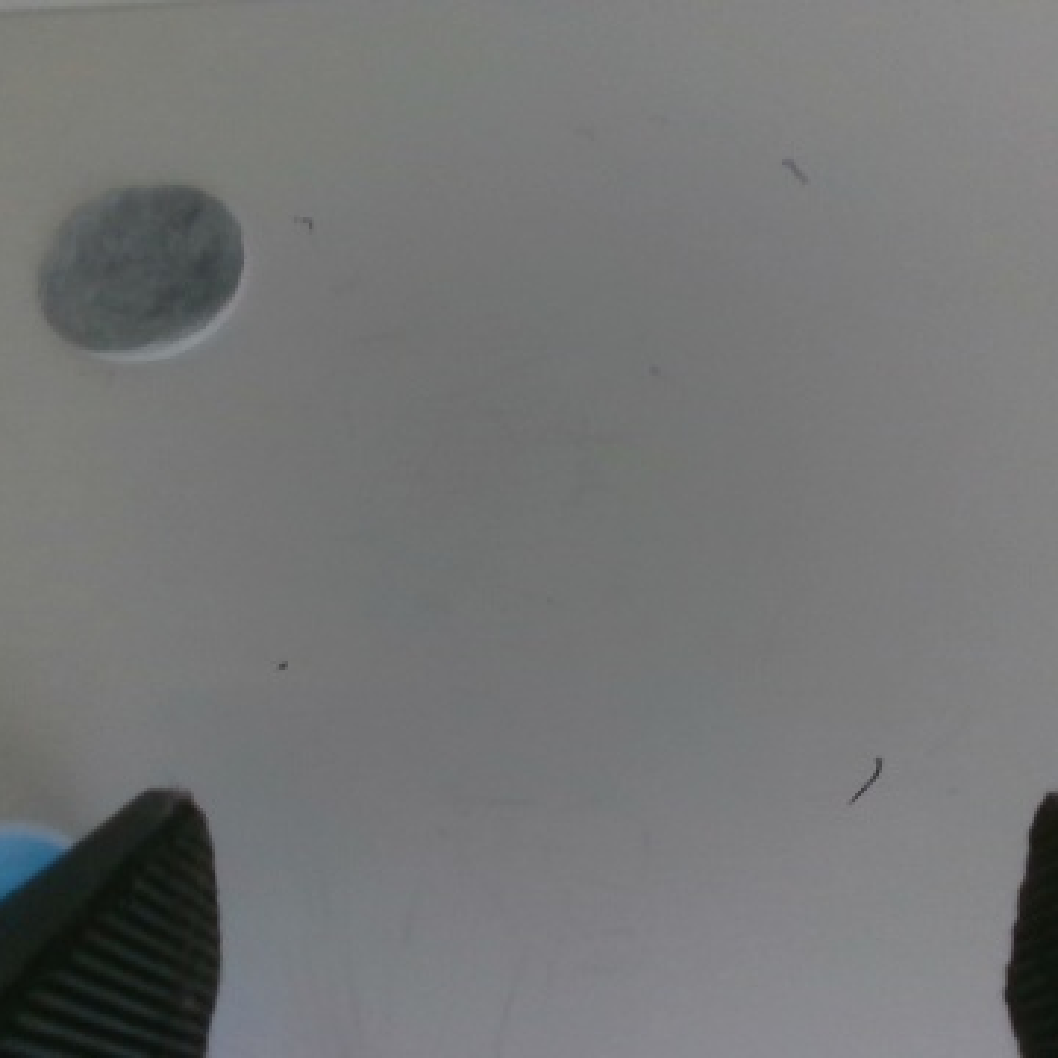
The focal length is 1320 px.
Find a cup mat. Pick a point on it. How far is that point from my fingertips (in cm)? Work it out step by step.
Where the fingertips would meet: pixel (609, 894), depth ~ 11.9 cm
Cup mat: pixel (142, 268), depth ~ 57.3 cm
Ahead = object depth - fingertip depth = 57.3 - 11.9 = 45.4 cm
Right of the fingertips ~ -17.3 cm
Down from the fingertips ~ -14.7 cm
Total distance = sqrt(ahead**2 + right**2 + down**2) = sqrt(45.4**2 + (-17.3)**2 + (-14.7)**2) = 50.8 cm
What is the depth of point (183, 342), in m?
0.555
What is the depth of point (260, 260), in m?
0.572
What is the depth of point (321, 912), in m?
0.447
